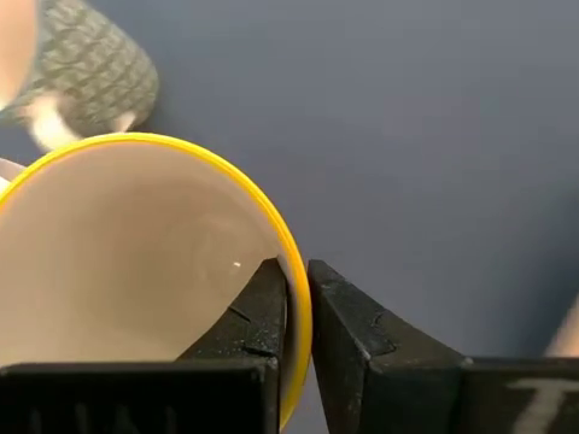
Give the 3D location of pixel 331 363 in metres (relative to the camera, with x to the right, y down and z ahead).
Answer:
(0.008, 0.029, 0.077)

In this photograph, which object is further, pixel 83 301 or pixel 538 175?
pixel 538 175

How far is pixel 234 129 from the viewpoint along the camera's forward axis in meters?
0.27

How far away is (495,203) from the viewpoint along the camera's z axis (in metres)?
0.23

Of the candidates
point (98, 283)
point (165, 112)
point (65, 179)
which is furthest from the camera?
point (165, 112)

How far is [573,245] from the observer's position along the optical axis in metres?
0.22

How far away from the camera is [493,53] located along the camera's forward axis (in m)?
0.23

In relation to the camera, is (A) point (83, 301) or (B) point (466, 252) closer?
(A) point (83, 301)

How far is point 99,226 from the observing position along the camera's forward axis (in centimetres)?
11.7

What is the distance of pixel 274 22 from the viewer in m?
0.26

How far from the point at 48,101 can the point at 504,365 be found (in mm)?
226

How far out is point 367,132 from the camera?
24.7 cm

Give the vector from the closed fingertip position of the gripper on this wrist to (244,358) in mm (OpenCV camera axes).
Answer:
(-11, 3, -51)

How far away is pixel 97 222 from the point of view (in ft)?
0.38

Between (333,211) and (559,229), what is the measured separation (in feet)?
0.40

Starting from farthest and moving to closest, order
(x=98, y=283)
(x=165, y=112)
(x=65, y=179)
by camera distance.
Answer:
(x=165, y=112) → (x=98, y=283) → (x=65, y=179)

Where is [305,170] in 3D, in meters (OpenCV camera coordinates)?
(0.010, -0.030, 0.259)

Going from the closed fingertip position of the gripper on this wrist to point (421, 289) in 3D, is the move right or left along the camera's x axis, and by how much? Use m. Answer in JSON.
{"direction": "right", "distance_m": 0.075}

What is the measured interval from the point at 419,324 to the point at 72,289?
195 millimetres

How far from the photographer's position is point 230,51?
0.27m

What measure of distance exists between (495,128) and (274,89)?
5.34 inches

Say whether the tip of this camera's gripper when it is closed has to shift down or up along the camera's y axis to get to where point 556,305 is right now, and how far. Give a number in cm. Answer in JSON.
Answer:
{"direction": "down", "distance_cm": 2.9}

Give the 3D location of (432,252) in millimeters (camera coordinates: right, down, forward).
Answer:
(84, 21, 237)

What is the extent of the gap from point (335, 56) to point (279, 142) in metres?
0.07

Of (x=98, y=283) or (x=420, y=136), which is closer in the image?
(x=98, y=283)

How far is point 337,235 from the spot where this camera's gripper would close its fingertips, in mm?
147

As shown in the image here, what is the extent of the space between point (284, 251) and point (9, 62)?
208 mm
